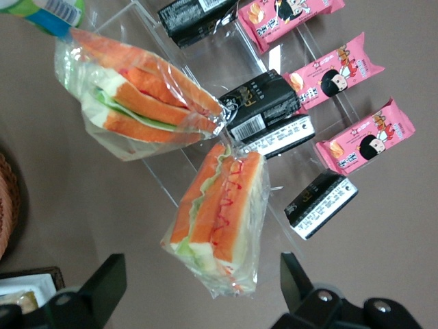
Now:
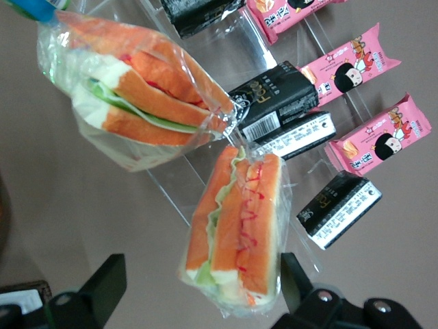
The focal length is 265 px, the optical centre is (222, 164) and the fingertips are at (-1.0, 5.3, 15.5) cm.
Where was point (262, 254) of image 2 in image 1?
[232, 232]
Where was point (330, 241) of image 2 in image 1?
[310, 232]
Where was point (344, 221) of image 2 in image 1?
[323, 214]
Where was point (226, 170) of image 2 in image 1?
[213, 165]
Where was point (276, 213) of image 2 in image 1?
[250, 201]
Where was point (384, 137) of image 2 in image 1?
[368, 138]
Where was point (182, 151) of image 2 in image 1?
[173, 147]
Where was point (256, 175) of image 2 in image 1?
[238, 169]
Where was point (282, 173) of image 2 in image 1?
[262, 168]
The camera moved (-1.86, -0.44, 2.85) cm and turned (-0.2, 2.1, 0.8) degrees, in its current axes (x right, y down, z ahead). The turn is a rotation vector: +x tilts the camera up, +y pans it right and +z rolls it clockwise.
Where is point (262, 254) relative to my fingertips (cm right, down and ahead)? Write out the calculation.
Match in image 1: (232, 232)
Lens distortion: small
Corrected for the turn = (232, 232) rotated by (0.2, -2.1, -0.8) degrees = (223, 231)
Parallax in x = 223 − 262 = -39 px
Pixels from centre = 223 − 222 = 1 px
Depth = (focal length × move right − pixels from centre × move ahead) ÷ parallax = (265 × (-1.86) − 1 × 2.85) ÷ (-39) = (-492.9 − 2.85) ÷ (-39) = -495.75 ÷ (-39) = 12.7 cm
Right of the camera = (x − centre x) × depth ÷ focal length = (262 − 222) × 12.7 ÷ 265 = 1.9 cm
Down from the camera = (y − centre y) × depth ÷ focal length = (254 − 164) × 12.7 ÷ 265 = 4.3 cm
Offset = (right, down, depth) − fingertips = (1.9, 4.3, 12.7) − (-1.0, 5.3, 15.5) = (2.9, -1.0, -2.8) cm
Between the fingers? maybe
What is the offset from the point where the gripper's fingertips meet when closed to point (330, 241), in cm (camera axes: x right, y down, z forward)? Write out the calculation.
Match in image 1: (310, 232)
Lens distortion: small
Corrected for the turn = (310, 232) rotated by (0.2, -2.1, -0.8) degrees = (300, 229)
Parallax in x = 300 − 330 = -30 px
Pixels from centre = 300 − 222 = 78 px
Depth = (focal length × move right − pixels from centre × move ahead) ÷ parallax = (265 × (-1.86) − 78 × 2.85) ÷ (-30) = (-492.9 − 222.3) ÷ (-30) = -715.2 ÷ (-30) = 23.8 cm
Right of the camera = (x − centre x) × depth ÷ focal length = (330 − 222) × 23.8 ÷ 265 = 9.7 cm
Down from the camera = (y − centre y) × depth ÷ focal length = (241 − 164) × 23.8 ÷ 265 = 6.9 cm
Offset = (right, down, depth) − fingertips = (9.7, 6.9, 23.8) − (-1.0, 5.3, 15.5) = (10.7, 1.6, 8.3) cm
Between the fingers? no
